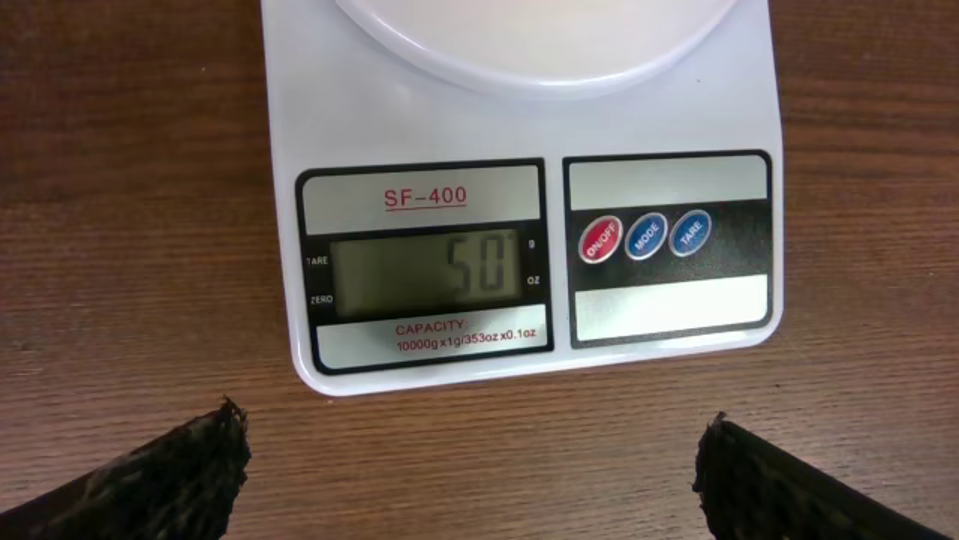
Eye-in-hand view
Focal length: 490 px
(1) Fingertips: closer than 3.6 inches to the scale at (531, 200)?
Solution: yes
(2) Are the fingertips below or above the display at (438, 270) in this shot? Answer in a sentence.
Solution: The fingertips appear below the display at (438, 270) in the shot.
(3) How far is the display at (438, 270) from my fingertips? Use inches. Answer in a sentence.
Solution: Measured at the fingertips, my distance to the display at (438, 270) is 2.2 inches.
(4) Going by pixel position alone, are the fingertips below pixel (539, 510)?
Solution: No.
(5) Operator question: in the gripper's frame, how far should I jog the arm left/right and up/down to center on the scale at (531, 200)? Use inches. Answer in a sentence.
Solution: The in-plane displacement from the gripper axis to the scale at (531, 200) amounts to 0.6 inches right and 1.1 inches up.
